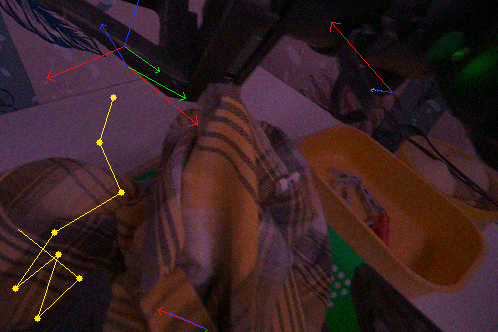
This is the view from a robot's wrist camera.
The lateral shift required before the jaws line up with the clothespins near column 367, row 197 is 9.0 inches to the right.
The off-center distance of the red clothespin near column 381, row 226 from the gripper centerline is 8.7 inches to the right.
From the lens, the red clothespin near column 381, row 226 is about 13.9 inches away.
